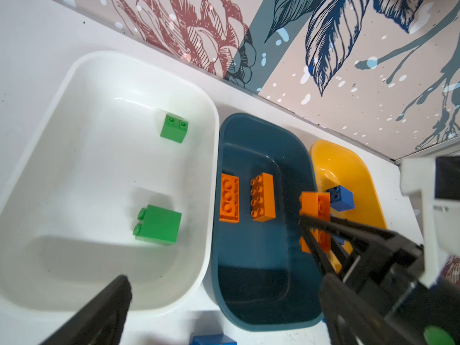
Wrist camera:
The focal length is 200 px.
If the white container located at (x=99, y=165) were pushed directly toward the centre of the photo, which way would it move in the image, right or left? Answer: right
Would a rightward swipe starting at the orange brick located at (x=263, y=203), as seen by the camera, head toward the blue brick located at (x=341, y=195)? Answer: yes
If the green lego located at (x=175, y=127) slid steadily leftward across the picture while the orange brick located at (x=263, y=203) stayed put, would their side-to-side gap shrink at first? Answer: no
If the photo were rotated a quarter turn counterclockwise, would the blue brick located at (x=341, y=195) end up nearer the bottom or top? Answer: top
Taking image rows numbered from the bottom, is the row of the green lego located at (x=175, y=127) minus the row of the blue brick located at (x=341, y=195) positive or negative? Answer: positive
